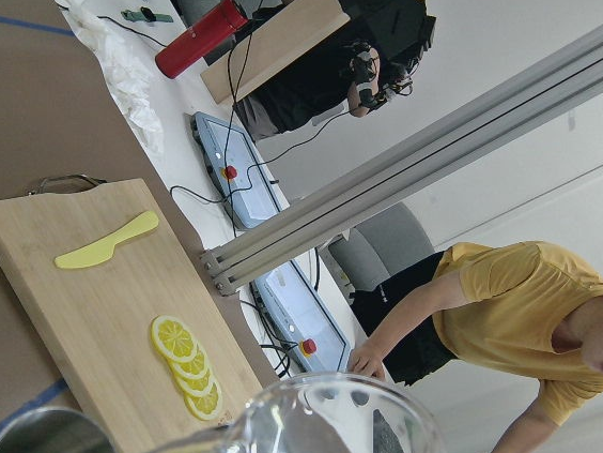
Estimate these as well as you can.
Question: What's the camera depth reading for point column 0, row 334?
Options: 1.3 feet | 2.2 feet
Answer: 1.3 feet

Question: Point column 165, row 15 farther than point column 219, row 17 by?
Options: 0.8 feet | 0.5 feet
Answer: 0.8 feet

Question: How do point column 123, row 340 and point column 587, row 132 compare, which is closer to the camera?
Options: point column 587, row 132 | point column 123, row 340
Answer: point column 123, row 340

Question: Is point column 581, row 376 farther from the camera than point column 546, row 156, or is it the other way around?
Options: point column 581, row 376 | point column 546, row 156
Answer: point column 546, row 156

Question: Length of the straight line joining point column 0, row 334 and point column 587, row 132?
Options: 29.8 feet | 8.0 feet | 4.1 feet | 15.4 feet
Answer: 8.0 feet

